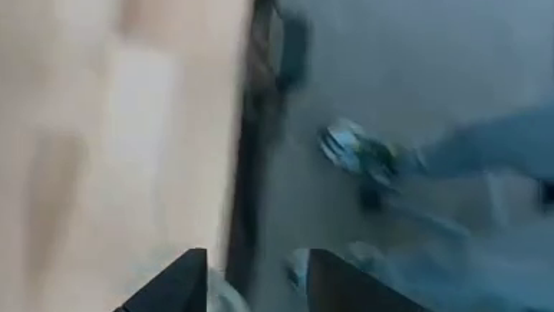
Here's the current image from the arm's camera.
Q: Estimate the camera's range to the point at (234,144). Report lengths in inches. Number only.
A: 13
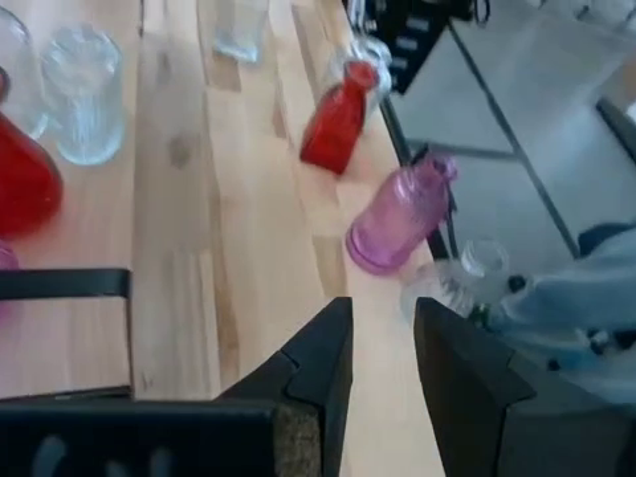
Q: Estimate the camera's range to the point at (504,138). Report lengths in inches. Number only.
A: 91
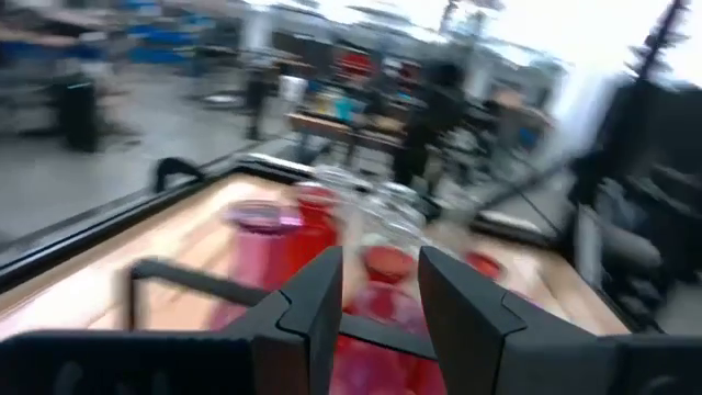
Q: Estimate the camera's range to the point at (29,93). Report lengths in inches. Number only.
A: 125
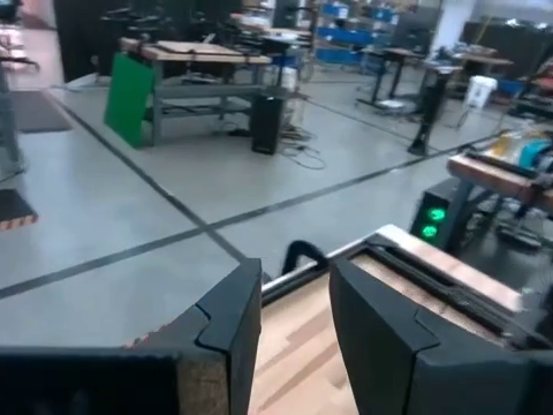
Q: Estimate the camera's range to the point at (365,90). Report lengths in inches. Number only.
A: 267
